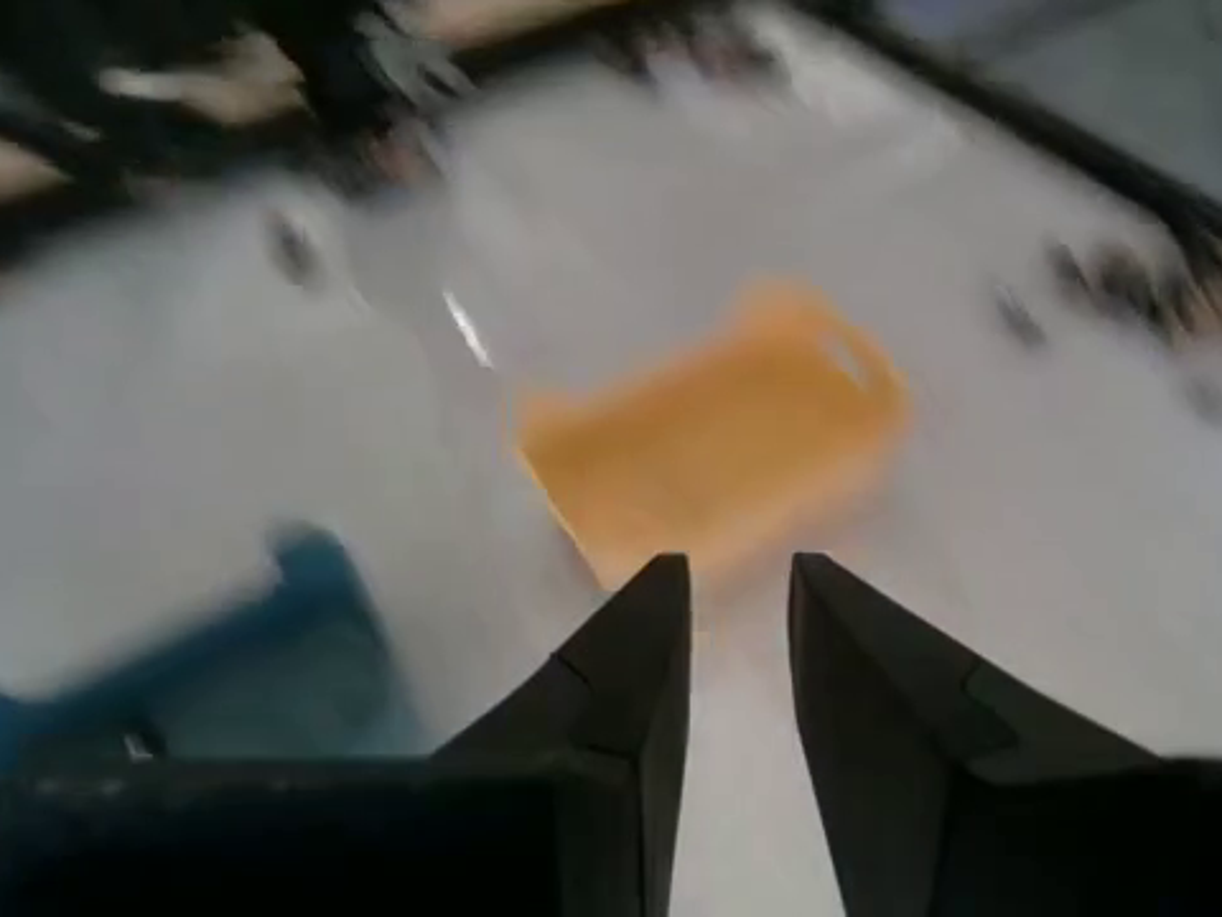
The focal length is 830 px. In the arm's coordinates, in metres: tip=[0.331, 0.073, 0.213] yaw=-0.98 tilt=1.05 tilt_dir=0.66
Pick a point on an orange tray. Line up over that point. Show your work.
Orange tray: pixel (706, 457)
Spot straight below the gripper: below the picture
Error right in the picture ≈ -0.017 m
Error up in the picture ≈ 0.197 m
Picture right, in the arm's axes = (cos(yaw), sin(yaw)) = (cos(-0.98), sin(-0.98)) = (0.557, -0.830)
Picture up, in the arm's axes = (-sin(yaw), cos(yaw)) = (0.830, 0.557)
Move = error right * picture right + error up * picture up = -0.017 * (0.557, -0.830) + 0.197 * (0.830, 0.557) = (0.154, 0.124) m
New position = tip + move = (0.331, 0.073) + (0.154, 0.124) = (0.485, 0.197) m
Distance to move = sqrt(0.154^2 + 0.124^2) = 0.198 m
Lined up to begin with (within 0.02 m)? 0.198 >= 0.02, so no
